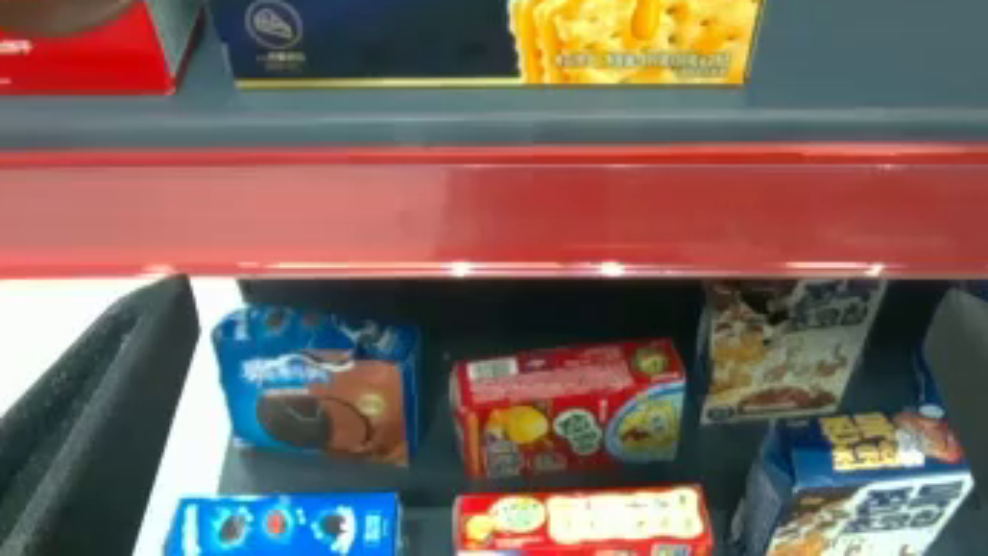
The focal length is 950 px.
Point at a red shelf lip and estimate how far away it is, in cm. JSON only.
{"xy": [554, 211], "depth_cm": 28.5}
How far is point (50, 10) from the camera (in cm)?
27.4
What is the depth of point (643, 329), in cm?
64.3
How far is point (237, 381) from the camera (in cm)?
61.7
